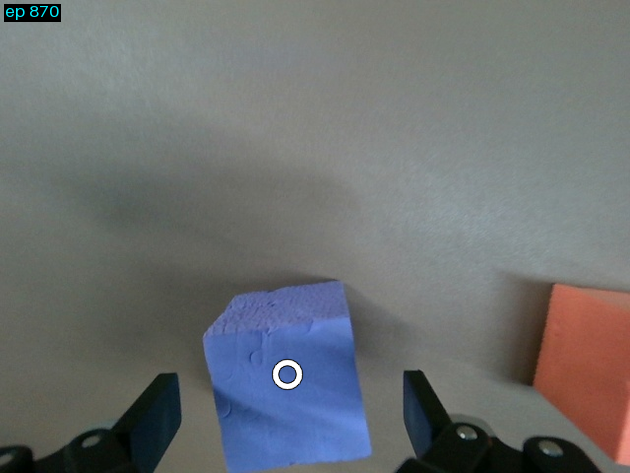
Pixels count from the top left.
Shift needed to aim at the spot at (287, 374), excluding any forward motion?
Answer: Left: 1 mm and up: 10 mm
